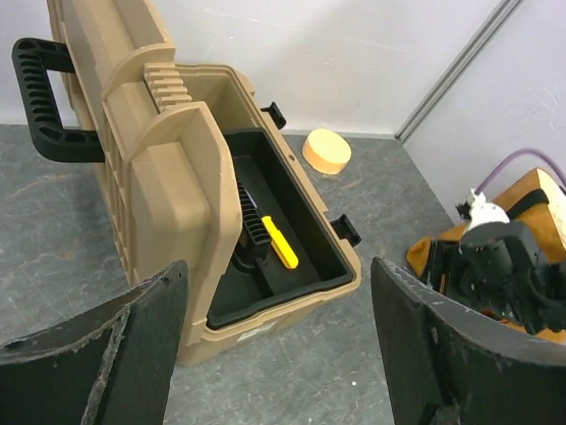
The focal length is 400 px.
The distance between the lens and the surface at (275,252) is five hundred forty-seven millimetres.
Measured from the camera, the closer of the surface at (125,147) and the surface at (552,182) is the surface at (125,147).
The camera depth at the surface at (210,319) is four hundred six millimetres.
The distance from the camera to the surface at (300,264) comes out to five hundred forty-eight millimetres.
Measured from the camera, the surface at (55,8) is three hundred eighty-two millimetres away.
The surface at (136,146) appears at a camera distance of two hundred twenty-four millimetres.
